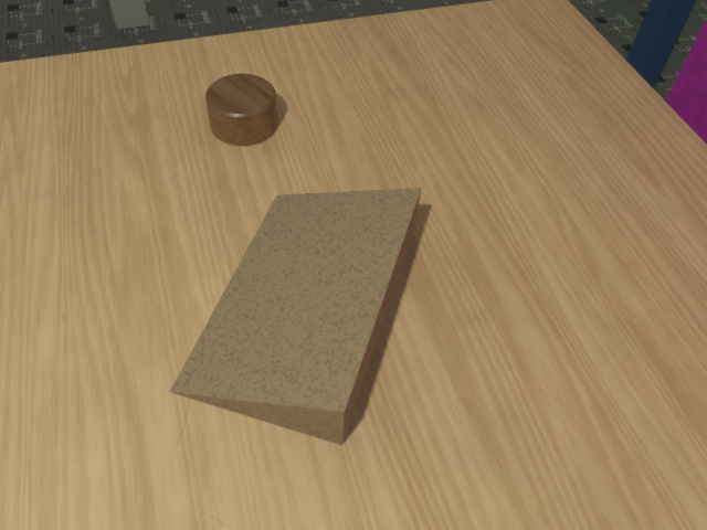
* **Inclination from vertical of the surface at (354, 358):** 69°
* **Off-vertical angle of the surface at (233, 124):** 0°
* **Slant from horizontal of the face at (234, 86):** 0°
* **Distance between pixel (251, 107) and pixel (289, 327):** 17.5 centimetres
